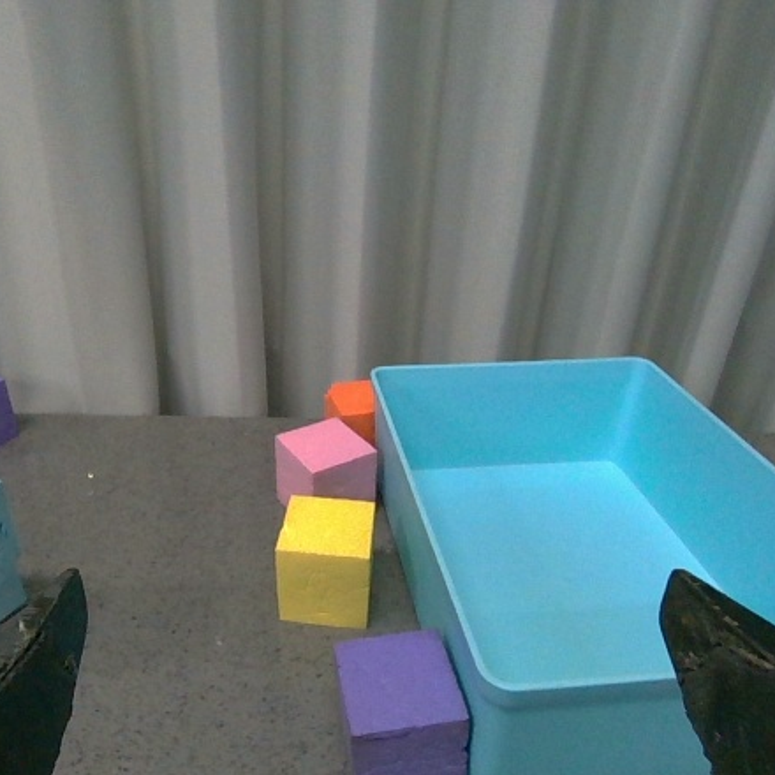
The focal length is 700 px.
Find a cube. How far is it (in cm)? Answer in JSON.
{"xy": [400, 694], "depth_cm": 34.8}
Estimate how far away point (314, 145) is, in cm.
62.3
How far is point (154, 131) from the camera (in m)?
0.611
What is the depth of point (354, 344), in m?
0.694
